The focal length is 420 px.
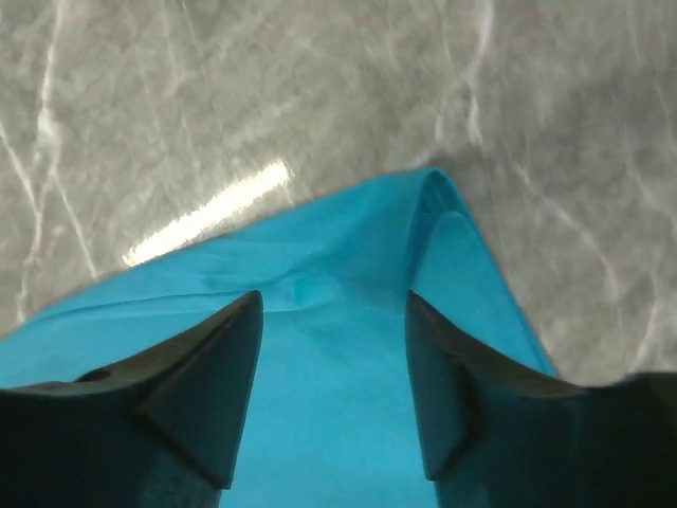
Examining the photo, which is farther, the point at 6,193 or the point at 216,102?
the point at 6,193

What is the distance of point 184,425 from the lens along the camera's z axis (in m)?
0.080

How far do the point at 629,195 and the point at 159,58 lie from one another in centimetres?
23.2

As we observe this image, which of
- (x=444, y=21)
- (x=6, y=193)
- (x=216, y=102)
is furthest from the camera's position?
(x=6, y=193)

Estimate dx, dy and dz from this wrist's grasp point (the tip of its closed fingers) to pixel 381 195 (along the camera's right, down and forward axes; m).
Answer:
(0.022, -0.046, 0.053)

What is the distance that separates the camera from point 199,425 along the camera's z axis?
0.088 m

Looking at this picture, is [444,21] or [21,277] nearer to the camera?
[444,21]

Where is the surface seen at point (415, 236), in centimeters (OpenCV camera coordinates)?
(3.4, -0.8, 20.6)

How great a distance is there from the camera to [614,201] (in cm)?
19.2

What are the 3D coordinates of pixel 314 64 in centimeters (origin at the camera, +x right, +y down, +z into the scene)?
(-1.5, -8.7, 19.1)

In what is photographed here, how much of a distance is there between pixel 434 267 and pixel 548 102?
91 mm

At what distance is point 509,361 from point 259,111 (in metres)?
0.164

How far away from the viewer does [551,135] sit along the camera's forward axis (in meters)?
0.187

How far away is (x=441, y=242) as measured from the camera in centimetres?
20.6

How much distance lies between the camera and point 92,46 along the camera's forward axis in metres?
0.201

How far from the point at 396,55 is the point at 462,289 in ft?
0.381

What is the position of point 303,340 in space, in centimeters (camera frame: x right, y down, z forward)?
(-2.4, 4.8, 22.9)

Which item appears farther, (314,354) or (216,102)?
(314,354)

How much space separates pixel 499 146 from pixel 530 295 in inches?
2.98

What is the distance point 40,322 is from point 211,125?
163 mm

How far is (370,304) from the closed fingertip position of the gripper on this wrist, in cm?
7.2

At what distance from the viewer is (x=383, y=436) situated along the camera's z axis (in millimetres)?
239

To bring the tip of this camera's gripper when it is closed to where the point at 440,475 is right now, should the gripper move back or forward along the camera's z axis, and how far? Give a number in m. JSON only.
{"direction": "back", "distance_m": 0.059}

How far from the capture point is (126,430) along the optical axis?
0.059 m

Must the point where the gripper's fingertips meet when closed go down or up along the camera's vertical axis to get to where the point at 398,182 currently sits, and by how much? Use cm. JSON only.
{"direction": "up", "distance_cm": 5.2}

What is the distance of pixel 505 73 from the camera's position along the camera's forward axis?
18.3 cm

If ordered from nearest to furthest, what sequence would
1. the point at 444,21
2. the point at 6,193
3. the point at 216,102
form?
the point at 444,21 → the point at 216,102 → the point at 6,193
